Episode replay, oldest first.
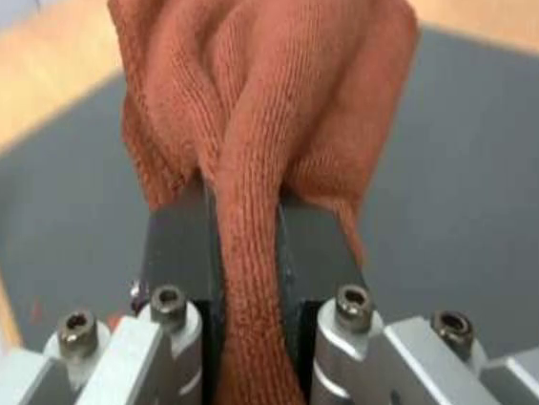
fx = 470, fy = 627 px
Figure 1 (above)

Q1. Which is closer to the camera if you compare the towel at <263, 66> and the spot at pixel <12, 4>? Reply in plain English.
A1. Comparing the towel at <263, 66> with the spot at pixel <12, 4>, the nearer to the camera is the towel at <263, 66>.

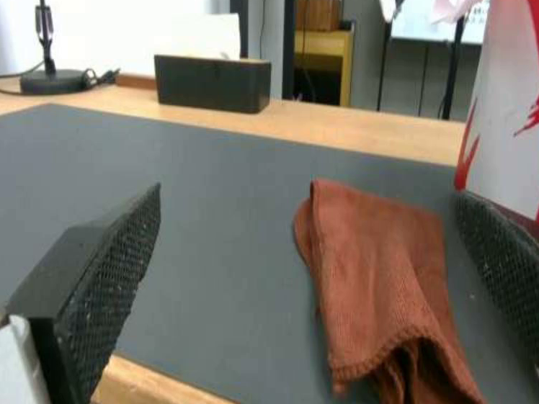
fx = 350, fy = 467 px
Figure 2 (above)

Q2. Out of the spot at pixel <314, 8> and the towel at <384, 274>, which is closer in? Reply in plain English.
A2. For the spot at pixel <314, 8> versus the towel at <384, 274>, closer to the camera is the towel at <384, 274>.

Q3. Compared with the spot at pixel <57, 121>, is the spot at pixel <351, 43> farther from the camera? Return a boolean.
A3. true

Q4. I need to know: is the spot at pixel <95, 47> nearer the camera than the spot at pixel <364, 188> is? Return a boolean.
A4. false

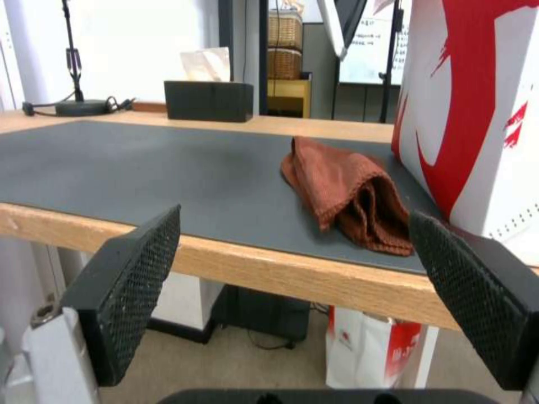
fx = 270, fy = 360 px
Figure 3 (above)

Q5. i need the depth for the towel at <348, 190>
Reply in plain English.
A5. The distance between the camera and the towel at <348, 190> comes out to 9.9 inches.

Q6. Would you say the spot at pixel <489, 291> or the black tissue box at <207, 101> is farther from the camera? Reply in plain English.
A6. Seen from the camera, of the spot at pixel <489, 291> and the black tissue box at <207, 101> the further one is the black tissue box at <207, 101>.

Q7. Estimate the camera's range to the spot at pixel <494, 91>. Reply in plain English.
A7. The distance between the camera and the spot at pixel <494, 91> comes out to 8.5 inches.

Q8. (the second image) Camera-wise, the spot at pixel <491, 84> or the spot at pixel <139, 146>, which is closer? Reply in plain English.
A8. Of the spot at pixel <491, 84> and the spot at pixel <139, 146>, the camera is closer to the spot at pixel <491, 84>.

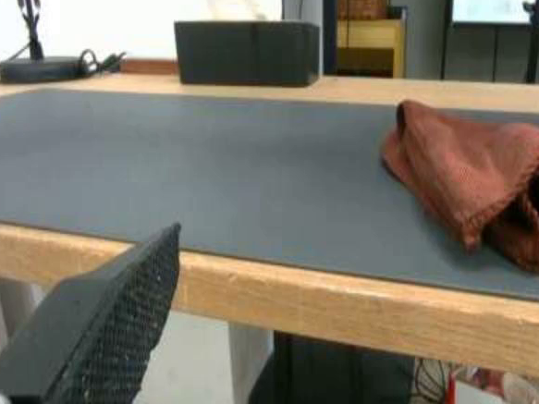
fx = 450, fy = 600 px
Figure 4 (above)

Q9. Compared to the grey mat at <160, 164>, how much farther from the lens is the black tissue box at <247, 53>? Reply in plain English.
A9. With the grey mat at <160, 164> set to zero depth, the black tissue box at <247, 53> sits at 12.7 inches.

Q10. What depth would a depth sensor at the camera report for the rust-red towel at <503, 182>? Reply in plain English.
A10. The rust-red towel at <503, 182> lies at roughly 9.4 inches from the camera.

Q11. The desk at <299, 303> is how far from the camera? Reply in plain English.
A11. In this image, the depth of the desk at <299, 303> is roughly 10.5 inches.

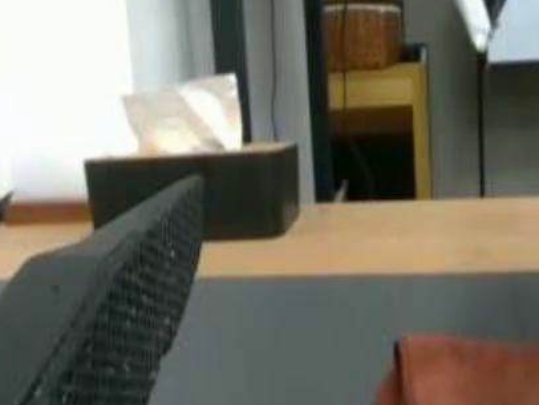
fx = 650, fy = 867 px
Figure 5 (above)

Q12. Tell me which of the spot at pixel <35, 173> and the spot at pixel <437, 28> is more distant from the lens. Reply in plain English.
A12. Between the spot at pixel <35, 173> and the spot at pixel <437, 28>, the one lying at greater depth is the spot at pixel <437, 28>.

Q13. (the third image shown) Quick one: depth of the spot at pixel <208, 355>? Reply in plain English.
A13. The distance between the lens and the spot at pixel <208, 355> is 44.6 inches.

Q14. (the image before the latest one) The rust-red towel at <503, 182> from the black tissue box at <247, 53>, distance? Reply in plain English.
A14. The 3D distance between the rust-red towel at <503, 182> and the black tissue box at <247, 53> comes to 22.6 inches.

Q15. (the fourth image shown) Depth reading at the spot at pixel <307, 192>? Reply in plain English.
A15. The distance between the camera and the spot at pixel <307, 192> comes out to 14.4 inches.

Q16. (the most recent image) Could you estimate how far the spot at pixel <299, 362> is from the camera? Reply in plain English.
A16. The picture puts the spot at pixel <299, 362> at a depth of 19.7 inches.

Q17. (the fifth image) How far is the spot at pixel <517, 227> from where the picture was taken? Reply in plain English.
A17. The estimated depth of the spot at pixel <517, 227> from the camera is 27.3 inches.

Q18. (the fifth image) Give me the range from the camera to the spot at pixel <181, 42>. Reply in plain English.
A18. The spot at pixel <181, 42> has a depth from the camera of 47.7 inches.

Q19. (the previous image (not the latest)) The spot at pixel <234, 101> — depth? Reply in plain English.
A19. The spot at pixel <234, 101> lies at roughly 26.1 inches from the camera.

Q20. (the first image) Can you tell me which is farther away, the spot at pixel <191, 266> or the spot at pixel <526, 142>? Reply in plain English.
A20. Seen from the camera, of the spot at pixel <191, 266> and the spot at pixel <526, 142> the further one is the spot at pixel <526, 142>.

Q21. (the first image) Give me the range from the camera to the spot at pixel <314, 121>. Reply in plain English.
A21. The estimated depth of the spot at pixel <314, 121> from the camera is 5.6 inches.

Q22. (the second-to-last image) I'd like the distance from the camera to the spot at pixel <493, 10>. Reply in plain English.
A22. The spot at pixel <493, 10> has a depth from the camera of 79.2 inches.

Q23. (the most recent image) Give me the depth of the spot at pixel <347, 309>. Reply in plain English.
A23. Along the camera's viewing axis, the spot at pixel <347, 309> is 22.4 inches out.

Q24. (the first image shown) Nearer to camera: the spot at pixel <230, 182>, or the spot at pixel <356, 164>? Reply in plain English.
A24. Checking the spot at pixel <230, 182> against the spot at pixel <356, 164>, the one with less depth is the spot at pixel <230, 182>.

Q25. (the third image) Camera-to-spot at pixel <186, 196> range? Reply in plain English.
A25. The range from the camera to the spot at pixel <186, 196> is 13.7 inches.

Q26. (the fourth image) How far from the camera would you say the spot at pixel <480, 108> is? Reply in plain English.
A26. Judging by eye, the spot at pixel <480, 108> is 23.6 inches from the camera.

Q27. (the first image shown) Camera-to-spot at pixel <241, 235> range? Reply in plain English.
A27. The distance between the camera and the spot at pixel <241, 235> comes out to 4.4 inches.

